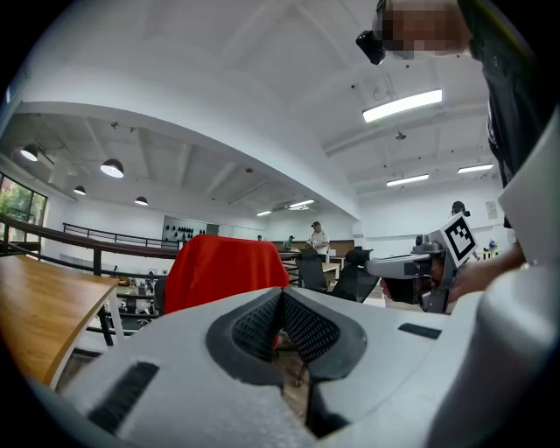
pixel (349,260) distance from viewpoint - 1.38m
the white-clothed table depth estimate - white-clothed table not found
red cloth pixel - (223,267)
